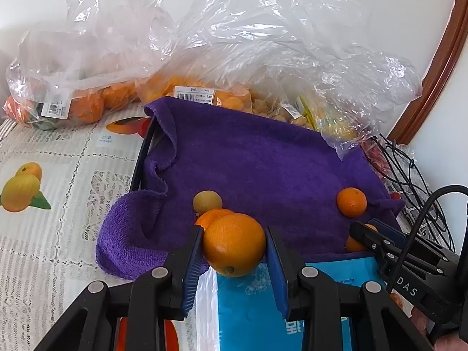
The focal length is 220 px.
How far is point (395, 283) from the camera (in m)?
0.108
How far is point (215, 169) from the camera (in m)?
0.242
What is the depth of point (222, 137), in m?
0.284
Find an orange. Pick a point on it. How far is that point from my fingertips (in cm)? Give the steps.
Where the fingertips would meet: at (233, 232), depth ≈ 13.1 cm
Orange: at (234, 244), depth ≈ 9.9 cm
Forward = object depth - fingertip depth = 9.9 - 13.1 = -3.2 cm
Right of the fingertips ≈ 0.1 cm
Down from the fingertips ≈ -0.2 cm
Distance = sqrt(forward^2 + right^2 + down^2) = sqrt((-3.2)^2 + 0.1^2 + (-0.2)^2) = 3.2 cm
